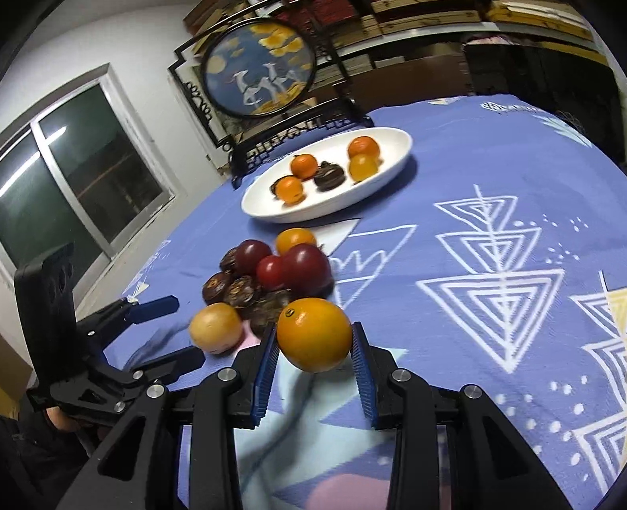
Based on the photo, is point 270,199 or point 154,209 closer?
point 270,199

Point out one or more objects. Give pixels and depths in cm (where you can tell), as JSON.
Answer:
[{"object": "orange fruit", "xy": [314, 334], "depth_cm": 10.0}, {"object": "blue patterned cloth", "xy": [493, 235], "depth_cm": 15.2}, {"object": "tan round fruit", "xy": [216, 328], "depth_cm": 16.4}, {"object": "white oval plate", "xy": [266, 207], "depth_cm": 35.5}, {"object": "window", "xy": [75, 175]}]

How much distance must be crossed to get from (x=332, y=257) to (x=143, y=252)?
4.388 ft

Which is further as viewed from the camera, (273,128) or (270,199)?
(273,128)

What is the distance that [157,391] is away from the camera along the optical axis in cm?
6.0

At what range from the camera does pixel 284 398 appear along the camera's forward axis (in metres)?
0.129

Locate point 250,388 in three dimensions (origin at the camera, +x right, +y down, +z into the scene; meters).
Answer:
(-0.021, 0.044, 0.071)

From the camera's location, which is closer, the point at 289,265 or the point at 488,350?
the point at 488,350

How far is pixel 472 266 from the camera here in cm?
14.3

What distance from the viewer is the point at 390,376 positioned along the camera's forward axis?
74 mm

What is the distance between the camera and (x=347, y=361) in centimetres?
13.3

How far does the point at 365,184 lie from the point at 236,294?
0.158 meters

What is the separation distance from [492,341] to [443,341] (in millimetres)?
29

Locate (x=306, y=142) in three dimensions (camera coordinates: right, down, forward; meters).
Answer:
(-0.020, -0.312, 0.630)

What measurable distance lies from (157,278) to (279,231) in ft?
0.855

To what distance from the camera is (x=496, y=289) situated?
121 mm

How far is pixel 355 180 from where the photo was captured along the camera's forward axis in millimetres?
277

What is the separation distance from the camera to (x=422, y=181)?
0.829ft
